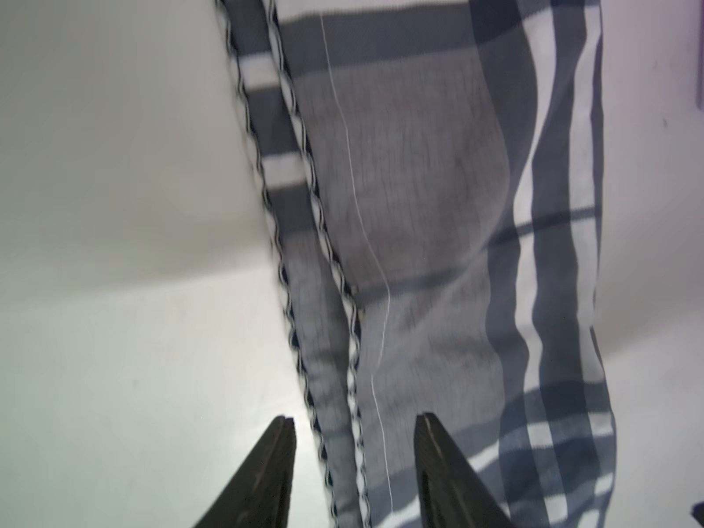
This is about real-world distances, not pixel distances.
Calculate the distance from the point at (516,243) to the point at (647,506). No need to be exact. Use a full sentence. The point at (516,243) and the point at (647,506) sit about 11 in from each other.
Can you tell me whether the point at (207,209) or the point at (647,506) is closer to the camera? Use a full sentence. In the comparison between the point at (207,209) and the point at (647,506), the closer to the camera is the point at (207,209).
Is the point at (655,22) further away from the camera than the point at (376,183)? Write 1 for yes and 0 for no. 1
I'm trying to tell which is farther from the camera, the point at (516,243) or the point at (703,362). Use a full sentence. Looking at the point at (516,243) and the point at (703,362), the one further back is the point at (703,362).
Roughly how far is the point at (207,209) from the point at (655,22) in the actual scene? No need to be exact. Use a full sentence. A straight line from the point at (207,209) to the point at (655,22) would be 12 in long.
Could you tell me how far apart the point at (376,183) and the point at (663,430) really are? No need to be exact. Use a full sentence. A string stretched from the point at (376,183) to the point at (663,430) would measure 13 in.
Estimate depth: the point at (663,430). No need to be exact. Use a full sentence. Relative to the camera, the point at (663,430) sits at a depth of 10 in.
